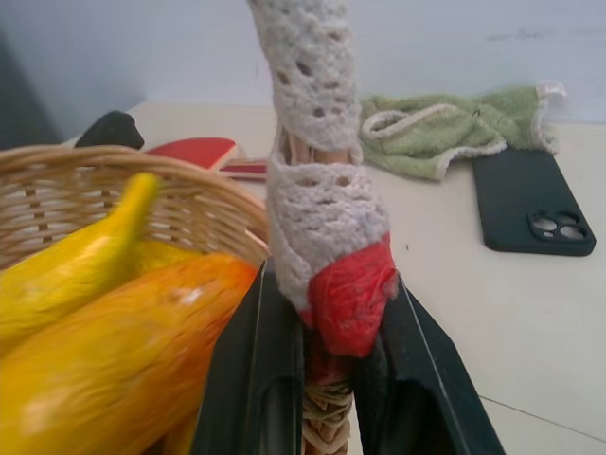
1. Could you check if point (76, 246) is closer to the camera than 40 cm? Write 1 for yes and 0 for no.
1
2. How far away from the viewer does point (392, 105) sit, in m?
0.448 m.
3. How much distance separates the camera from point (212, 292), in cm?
11.5 cm.
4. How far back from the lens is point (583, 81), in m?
0.399 m.
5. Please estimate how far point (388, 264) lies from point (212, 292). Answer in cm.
6.7 cm.
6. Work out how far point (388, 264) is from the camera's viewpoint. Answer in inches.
2.5 in.
